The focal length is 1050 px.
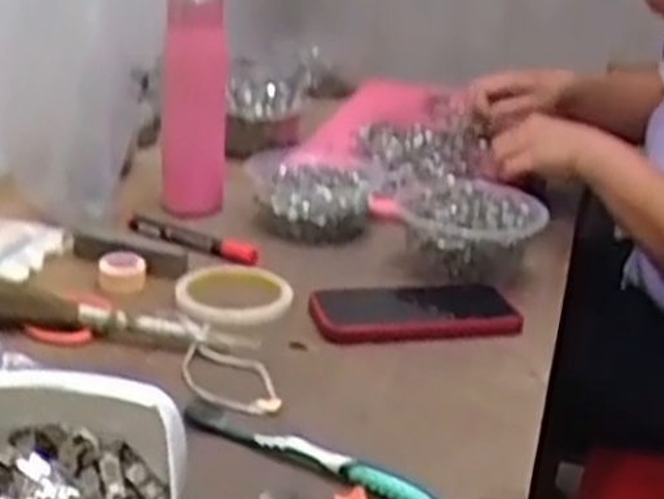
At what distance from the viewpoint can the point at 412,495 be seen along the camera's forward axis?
2.016 ft

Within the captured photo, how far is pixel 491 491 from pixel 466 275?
0.29m

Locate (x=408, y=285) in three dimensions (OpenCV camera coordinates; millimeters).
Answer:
(68, 32, 932)

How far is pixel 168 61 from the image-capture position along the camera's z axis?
103.3cm

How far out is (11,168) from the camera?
1.02 metres

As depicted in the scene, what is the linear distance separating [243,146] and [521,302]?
0.47 metres

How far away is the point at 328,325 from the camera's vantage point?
827 mm

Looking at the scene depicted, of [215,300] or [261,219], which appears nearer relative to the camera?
[215,300]

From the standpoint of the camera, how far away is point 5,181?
1.04m

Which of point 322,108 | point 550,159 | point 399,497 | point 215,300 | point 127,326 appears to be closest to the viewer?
point 399,497

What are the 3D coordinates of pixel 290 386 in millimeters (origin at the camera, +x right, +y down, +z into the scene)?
(-30, 100, 761)

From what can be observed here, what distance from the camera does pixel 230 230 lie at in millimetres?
1069

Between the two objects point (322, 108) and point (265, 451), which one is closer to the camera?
point (265, 451)

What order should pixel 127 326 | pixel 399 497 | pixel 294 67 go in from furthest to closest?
pixel 294 67, pixel 127 326, pixel 399 497

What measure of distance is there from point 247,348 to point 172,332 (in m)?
0.06

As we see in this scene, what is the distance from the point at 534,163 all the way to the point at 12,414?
31.27 inches

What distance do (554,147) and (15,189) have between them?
577mm

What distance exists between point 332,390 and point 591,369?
0.62 m

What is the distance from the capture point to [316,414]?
2.473 feet

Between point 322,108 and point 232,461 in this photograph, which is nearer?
point 232,461

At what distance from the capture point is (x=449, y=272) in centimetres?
91.2

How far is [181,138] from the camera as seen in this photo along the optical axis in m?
1.04

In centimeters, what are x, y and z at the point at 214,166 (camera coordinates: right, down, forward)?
(-11.7, -8.3, 104.7)
